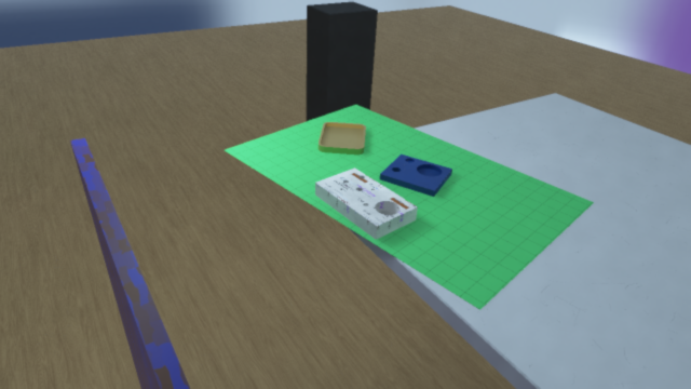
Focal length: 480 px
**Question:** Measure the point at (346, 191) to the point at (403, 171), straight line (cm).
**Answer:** 15 cm.

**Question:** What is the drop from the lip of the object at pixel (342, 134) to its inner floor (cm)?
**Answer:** 1 cm.

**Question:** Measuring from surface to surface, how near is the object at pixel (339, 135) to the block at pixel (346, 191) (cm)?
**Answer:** 10 cm.

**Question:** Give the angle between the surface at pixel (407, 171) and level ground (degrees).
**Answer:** 0 degrees.

